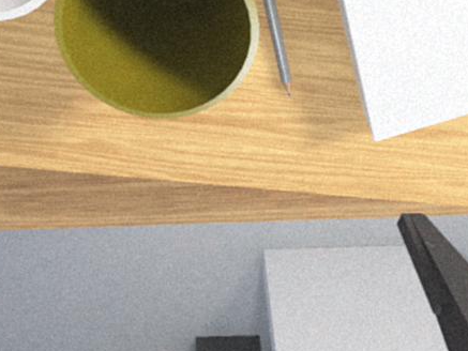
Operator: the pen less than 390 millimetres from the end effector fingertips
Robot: yes
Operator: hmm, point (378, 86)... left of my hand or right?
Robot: For alignment with point (378, 86), the direction of travel is right.
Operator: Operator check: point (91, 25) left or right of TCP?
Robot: Relative to the end effector, point (91, 25) falls on the left.
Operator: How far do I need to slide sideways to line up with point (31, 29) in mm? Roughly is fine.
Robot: For the fingers to line up with point (31, 29), the hand should shift 94 millimetres left.
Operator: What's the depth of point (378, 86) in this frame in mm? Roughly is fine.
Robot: The estimated depth of point (378, 86) from the camera is 284 millimetres.
